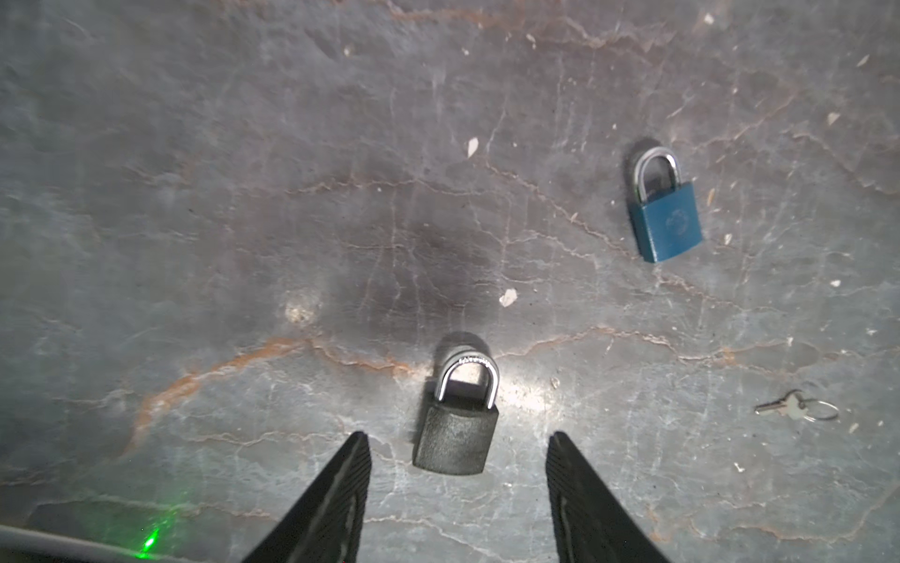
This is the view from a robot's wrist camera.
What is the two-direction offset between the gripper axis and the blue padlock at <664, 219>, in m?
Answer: right: 0.087 m, up: 0.048 m
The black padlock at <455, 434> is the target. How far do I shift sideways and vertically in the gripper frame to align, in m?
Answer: right: 0.001 m, down: 0.028 m
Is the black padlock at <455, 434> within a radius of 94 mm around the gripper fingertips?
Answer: yes
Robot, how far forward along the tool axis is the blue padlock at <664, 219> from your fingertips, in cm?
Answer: about 6.2 cm
